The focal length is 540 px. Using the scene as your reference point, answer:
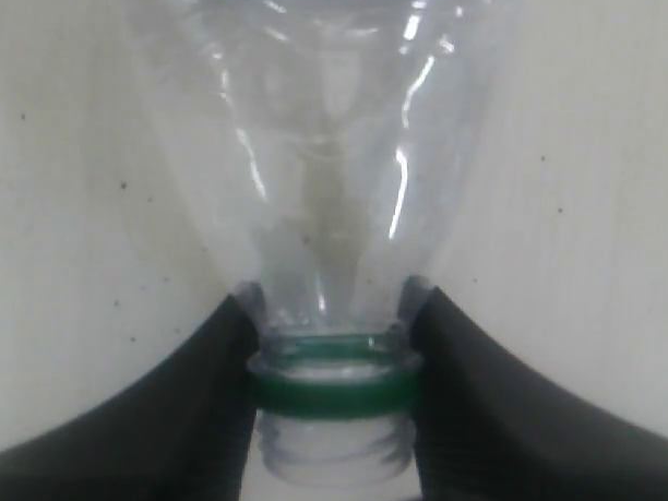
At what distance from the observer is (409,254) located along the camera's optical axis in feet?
0.424

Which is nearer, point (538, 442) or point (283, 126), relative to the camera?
point (538, 442)

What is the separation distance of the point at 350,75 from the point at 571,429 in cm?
8.5

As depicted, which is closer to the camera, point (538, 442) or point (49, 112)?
point (538, 442)

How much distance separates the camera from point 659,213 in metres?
0.131

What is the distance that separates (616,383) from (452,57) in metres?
0.089

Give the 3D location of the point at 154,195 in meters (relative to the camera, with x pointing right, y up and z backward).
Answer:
(-0.044, 0.013, -0.130)

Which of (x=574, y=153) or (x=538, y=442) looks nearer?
(x=538, y=442)

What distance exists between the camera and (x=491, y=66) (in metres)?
0.127

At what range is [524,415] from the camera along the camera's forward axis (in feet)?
0.243

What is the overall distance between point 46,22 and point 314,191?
0.077 m

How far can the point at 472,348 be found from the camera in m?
0.093

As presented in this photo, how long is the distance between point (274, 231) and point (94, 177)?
46mm

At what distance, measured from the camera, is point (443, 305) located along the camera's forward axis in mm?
109

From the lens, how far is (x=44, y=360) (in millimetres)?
135

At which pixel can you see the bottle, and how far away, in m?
(331, 152), 0.123 m

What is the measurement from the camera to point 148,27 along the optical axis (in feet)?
0.406

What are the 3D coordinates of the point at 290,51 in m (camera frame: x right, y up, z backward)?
(-0.010, 0.045, -0.120)
